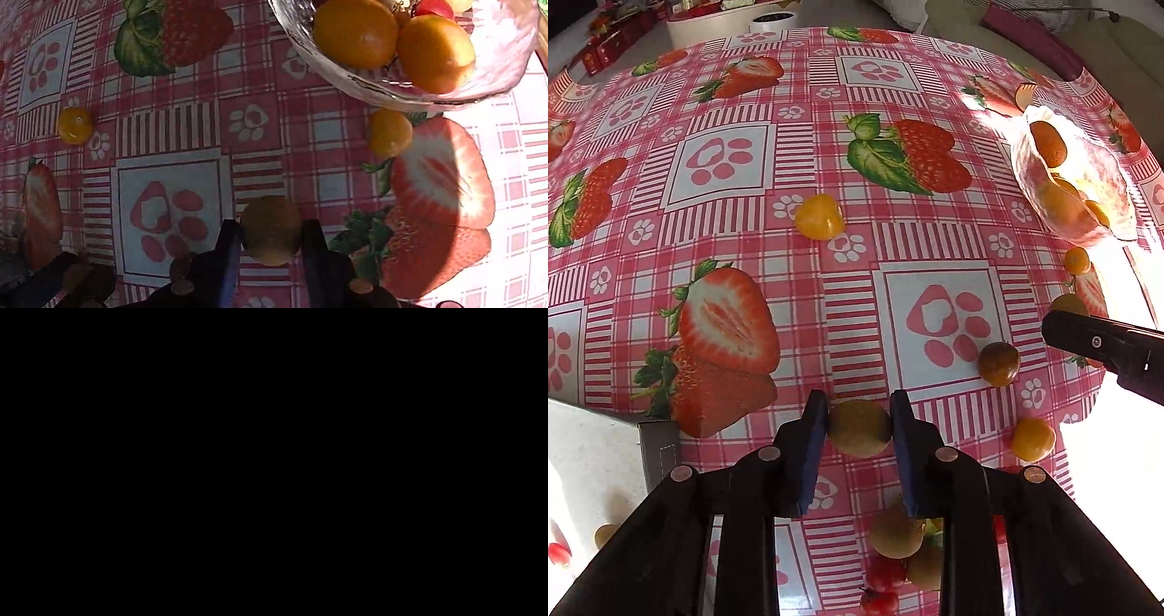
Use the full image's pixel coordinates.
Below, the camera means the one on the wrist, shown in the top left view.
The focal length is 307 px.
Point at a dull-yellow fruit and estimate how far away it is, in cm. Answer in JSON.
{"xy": [271, 230], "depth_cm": 10.8}
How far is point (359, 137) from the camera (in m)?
0.14
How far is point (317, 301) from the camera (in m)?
0.08
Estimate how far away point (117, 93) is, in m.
0.17
